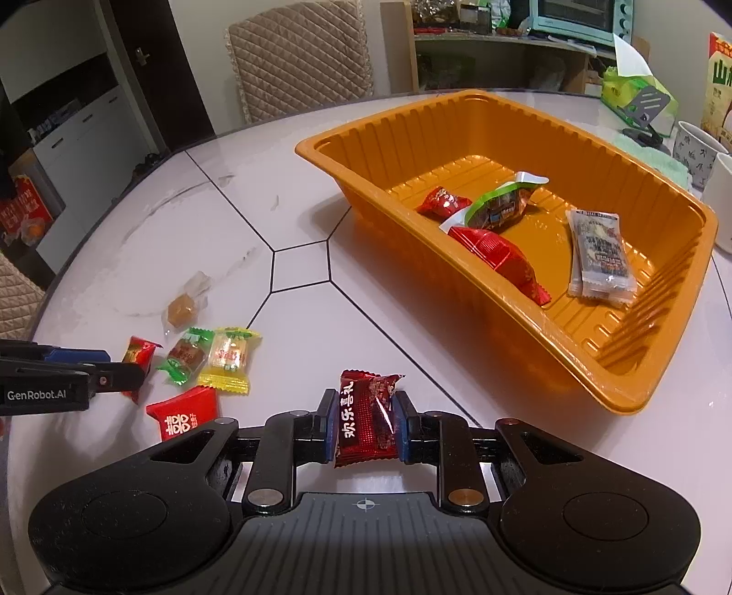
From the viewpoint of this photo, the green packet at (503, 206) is 227 millimetres away.
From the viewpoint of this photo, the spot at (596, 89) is 760 millimetres away.
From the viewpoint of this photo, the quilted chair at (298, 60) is 828 millimetres away.
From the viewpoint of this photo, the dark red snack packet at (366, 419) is 131 millimetres away.
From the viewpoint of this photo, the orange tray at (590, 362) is 107 millimetres away.
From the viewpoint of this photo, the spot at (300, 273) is 251 millimetres away.
